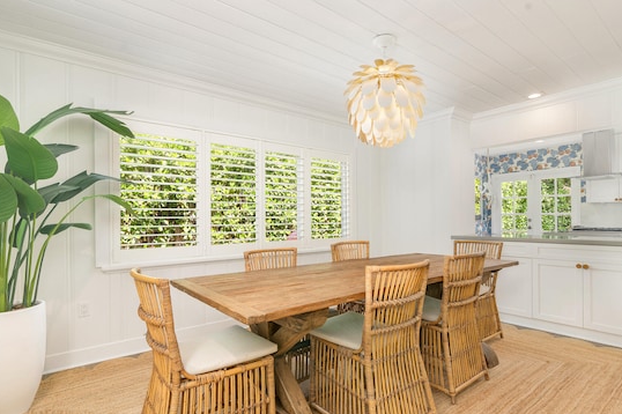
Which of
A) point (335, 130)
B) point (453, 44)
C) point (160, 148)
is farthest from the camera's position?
point (335, 130)

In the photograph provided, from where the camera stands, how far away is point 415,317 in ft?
6.25

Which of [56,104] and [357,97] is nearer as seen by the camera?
[357,97]

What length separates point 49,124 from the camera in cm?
253

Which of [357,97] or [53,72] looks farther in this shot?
[53,72]

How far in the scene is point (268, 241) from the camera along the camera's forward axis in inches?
153

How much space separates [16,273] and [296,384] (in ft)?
5.86

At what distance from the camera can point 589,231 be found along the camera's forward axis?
501cm

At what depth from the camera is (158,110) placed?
3250mm

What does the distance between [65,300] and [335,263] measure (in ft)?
6.75

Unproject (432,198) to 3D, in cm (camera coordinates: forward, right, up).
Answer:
(439, 148, 10)

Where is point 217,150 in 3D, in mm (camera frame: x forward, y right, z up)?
(3580, -890, 536)

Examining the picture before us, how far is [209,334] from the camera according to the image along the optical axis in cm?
194

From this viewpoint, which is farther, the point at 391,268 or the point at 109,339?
the point at 109,339

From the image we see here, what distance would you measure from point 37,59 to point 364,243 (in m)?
2.92

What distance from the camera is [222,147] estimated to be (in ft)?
11.9

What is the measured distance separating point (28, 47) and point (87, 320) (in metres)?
2.03

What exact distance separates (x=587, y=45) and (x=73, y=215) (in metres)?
4.08

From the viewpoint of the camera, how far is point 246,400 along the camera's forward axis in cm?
170

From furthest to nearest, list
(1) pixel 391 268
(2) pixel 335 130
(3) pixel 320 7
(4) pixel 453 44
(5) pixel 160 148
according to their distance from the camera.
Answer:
(2) pixel 335 130 → (5) pixel 160 148 → (4) pixel 453 44 → (3) pixel 320 7 → (1) pixel 391 268

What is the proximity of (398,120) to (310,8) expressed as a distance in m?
0.86

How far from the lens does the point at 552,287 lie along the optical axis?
3450 millimetres

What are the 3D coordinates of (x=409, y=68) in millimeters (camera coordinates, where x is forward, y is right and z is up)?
(2274, 615, 854)
